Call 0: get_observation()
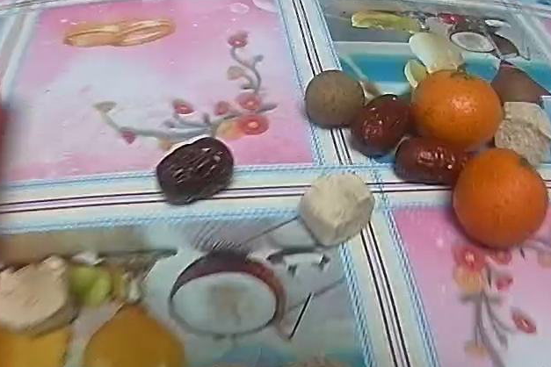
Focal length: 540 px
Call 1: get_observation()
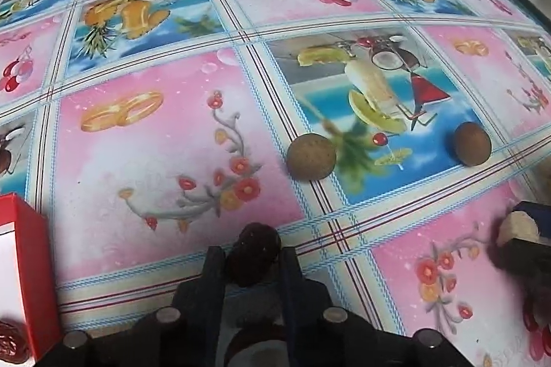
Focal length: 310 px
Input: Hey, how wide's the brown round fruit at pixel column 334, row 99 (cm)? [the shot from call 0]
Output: Approximately 2.1 centimetres.
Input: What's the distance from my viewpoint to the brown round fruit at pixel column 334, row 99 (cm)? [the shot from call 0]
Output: 19.5 centimetres.
